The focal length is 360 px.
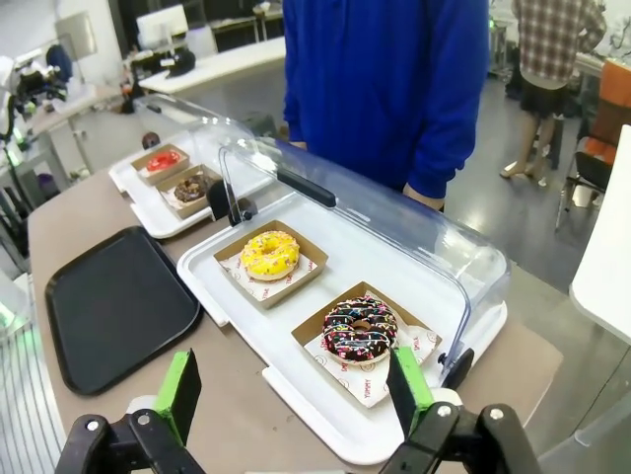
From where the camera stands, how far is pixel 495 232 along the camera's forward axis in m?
1.810

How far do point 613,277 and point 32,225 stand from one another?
1.371m

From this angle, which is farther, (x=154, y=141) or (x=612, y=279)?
(x=154, y=141)

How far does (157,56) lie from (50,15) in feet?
7.390

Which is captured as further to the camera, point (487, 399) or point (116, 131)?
point (116, 131)

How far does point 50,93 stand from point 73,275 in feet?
1.719

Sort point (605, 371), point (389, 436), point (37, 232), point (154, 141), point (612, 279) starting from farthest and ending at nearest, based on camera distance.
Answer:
point (605, 371) → point (154, 141) → point (37, 232) → point (612, 279) → point (389, 436)

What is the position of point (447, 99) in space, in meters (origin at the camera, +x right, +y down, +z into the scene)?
(0.237, -0.261, 0.576)

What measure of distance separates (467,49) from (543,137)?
1.902m

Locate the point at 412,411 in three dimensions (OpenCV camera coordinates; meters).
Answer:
(0.031, 0.053, 0.102)

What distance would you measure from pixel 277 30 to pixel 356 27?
4.471 meters

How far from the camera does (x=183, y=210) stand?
0.689m

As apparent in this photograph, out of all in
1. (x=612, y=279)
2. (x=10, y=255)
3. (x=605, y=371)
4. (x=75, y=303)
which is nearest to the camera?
(x=612, y=279)

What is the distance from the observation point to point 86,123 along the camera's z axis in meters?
4.083

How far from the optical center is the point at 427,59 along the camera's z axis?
1.853 feet

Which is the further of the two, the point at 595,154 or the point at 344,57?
the point at 595,154

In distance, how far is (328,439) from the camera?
1.130ft

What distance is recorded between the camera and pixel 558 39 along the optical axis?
135.6cm

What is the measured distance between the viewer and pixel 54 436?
467 mm

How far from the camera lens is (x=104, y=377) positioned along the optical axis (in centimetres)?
43.7

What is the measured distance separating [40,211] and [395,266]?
0.996 metres

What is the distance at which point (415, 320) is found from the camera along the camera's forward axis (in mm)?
436

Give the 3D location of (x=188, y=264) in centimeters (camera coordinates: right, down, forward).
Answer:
(-21.3, 3.3, 57.1)
